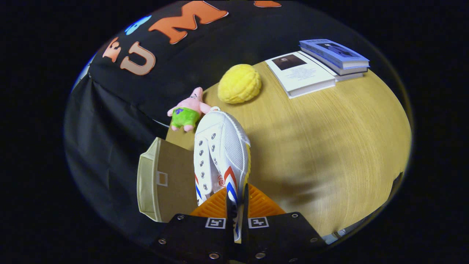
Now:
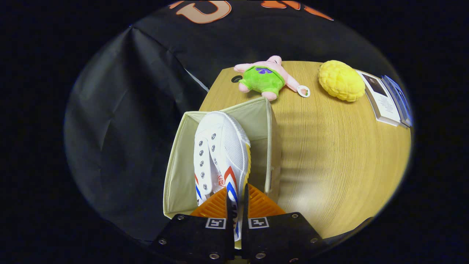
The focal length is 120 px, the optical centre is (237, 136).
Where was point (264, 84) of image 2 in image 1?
[182, 120]
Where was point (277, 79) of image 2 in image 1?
[188, 113]
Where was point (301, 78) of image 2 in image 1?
[214, 100]
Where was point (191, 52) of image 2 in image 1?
[148, 104]
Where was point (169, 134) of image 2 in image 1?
hidden
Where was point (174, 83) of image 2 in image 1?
[145, 132]
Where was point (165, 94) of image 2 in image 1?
[142, 143]
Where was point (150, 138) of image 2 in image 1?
hidden
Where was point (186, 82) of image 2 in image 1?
[154, 129]
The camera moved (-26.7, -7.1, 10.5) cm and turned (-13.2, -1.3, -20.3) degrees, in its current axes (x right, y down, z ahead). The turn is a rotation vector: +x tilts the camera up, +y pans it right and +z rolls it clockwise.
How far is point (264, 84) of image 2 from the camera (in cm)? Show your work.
Same point in image 1: (182, 120)
Lens distortion: too large to triangulate
Depth by eye ≈ 37.2 cm
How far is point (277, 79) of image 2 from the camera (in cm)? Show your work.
Same point in image 1: (188, 113)
Lens distortion: too large to triangulate
Depth by eye ≈ 35.9 cm
